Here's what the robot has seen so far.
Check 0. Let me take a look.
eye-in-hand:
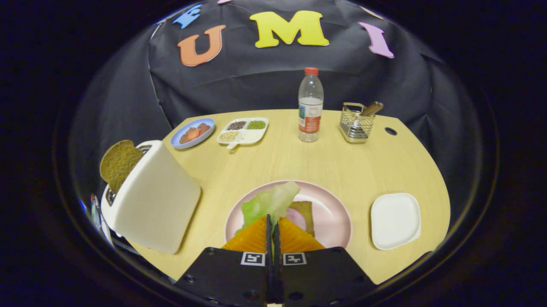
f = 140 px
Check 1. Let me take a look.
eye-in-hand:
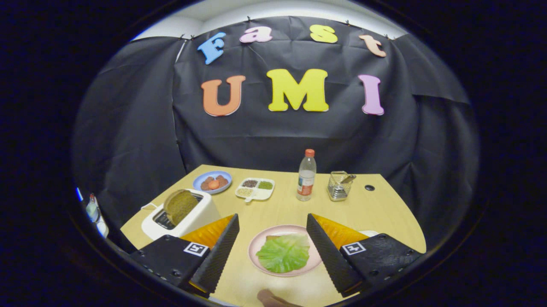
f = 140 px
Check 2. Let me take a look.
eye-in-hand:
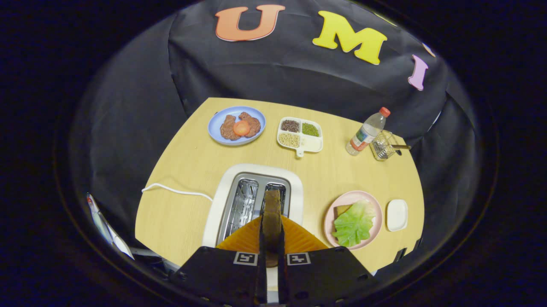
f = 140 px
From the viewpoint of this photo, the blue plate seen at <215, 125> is 437 millimetres away.
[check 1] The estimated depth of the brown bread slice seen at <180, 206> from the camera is 225 millimetres.
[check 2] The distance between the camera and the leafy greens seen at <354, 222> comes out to 274 millimetres.
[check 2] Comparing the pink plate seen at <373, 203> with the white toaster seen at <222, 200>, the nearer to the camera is the white toaster.
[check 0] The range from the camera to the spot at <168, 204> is 163 millimetres.
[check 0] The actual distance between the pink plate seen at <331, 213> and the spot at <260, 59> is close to 749 millimetres.
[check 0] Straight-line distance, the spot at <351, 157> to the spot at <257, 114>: 434 millimetres.
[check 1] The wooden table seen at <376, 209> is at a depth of 399 millimetres.
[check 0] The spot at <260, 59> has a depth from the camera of 503 millimetres.
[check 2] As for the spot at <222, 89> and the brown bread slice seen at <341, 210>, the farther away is the spot at <222, 89>.
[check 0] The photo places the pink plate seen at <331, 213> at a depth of 205 millimetres.
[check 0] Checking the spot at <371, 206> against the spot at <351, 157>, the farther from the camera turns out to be the spot at <351, 157>.
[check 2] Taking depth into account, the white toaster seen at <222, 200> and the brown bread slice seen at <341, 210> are 293 millimetres apart.
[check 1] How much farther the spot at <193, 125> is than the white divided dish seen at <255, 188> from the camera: 258 millimetres.
